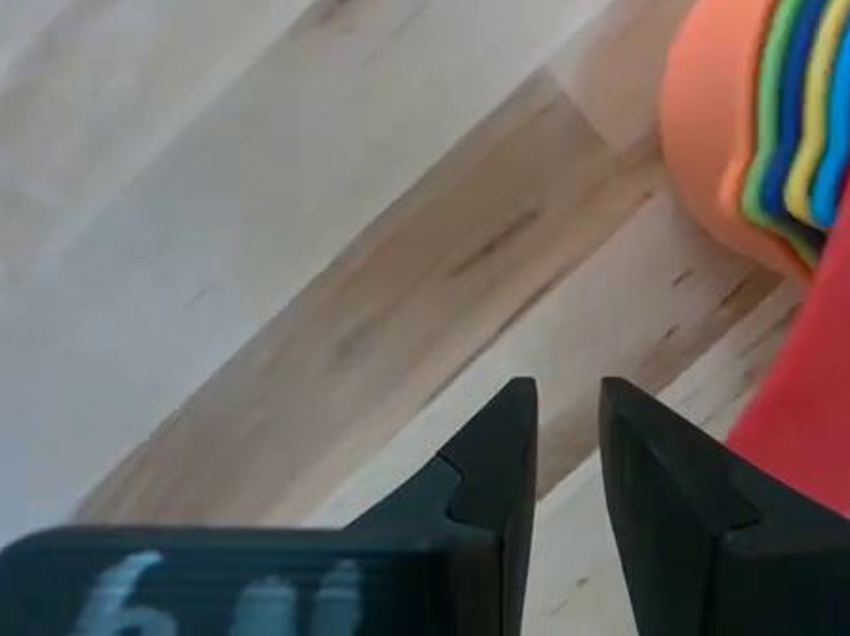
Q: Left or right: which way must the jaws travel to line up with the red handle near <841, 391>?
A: right
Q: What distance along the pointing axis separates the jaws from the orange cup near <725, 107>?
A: about 2.1 cm
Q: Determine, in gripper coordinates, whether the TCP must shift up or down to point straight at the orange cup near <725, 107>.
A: up
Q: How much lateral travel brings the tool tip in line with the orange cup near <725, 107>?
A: 2.7 cm right
